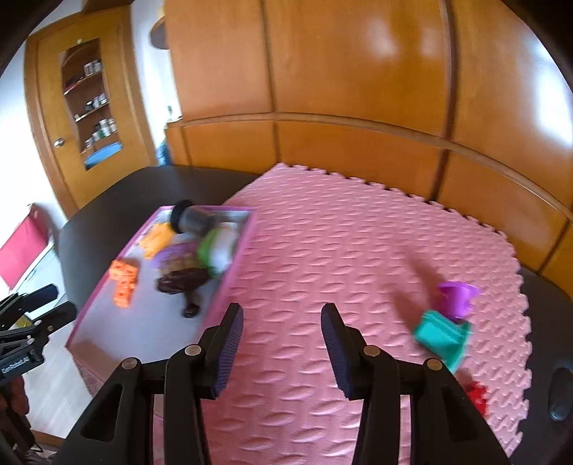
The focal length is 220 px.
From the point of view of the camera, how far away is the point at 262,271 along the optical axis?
277 millimetres

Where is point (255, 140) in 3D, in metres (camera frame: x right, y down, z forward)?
(-0.069, -0.286, 0.520)

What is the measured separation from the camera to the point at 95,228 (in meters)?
0.48

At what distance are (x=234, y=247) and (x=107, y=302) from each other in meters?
0.21

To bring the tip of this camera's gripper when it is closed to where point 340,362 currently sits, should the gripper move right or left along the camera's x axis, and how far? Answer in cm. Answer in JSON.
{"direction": "right", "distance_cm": 2.3}

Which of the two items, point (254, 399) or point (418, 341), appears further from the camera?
point (418, 341)

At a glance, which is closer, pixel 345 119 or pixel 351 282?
pixel 351 282

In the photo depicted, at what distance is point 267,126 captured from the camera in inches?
18.79

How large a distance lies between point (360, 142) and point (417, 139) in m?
0.12

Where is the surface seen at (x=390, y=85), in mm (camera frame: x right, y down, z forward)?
(196, -297, 278)

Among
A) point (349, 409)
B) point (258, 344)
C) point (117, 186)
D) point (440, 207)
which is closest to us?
point (349, 409)

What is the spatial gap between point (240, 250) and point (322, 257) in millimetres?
108

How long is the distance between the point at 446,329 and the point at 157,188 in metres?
0.76

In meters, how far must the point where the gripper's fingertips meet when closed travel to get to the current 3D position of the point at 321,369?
0.10

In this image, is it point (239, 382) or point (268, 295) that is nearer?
point (239, 382)

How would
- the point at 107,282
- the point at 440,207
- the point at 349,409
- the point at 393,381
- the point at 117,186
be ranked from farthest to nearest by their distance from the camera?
the point at 117,186 > the point at 440,207 > the point at 107,282 > the point at 349,409 > the point at 393,381

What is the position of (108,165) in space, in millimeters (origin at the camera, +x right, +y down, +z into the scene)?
(-1454, -706, 1320)

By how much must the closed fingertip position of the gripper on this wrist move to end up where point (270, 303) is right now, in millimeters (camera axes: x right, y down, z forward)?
(-14, 23, 115)

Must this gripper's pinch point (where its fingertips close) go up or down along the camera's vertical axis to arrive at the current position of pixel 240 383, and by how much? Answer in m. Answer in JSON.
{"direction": "down", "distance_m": 0.090}

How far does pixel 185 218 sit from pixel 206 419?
260mm

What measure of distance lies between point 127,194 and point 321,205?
671mm

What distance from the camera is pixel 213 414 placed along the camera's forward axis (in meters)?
0.15

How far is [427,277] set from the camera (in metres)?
0.25

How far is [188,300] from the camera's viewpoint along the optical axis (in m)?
0.22

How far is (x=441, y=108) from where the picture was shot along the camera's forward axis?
253mm

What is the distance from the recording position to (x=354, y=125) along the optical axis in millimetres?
375

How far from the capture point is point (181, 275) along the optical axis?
20.6cm
